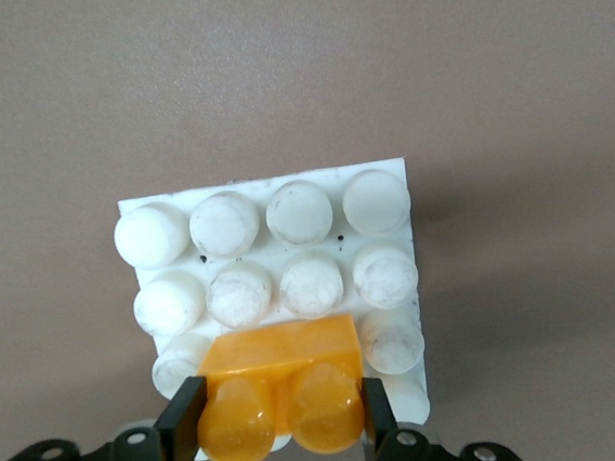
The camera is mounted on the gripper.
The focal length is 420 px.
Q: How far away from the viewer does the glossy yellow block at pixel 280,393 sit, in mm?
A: roughly 155 millimeters
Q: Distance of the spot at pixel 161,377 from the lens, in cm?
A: roughly 18.7 centimeters
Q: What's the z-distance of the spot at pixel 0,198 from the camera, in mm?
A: roughly 192 millimeters
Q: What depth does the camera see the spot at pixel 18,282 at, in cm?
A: roughly 20.0 centimeters
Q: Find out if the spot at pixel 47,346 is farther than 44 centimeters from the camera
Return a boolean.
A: false
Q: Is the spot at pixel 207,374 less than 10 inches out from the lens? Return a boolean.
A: true
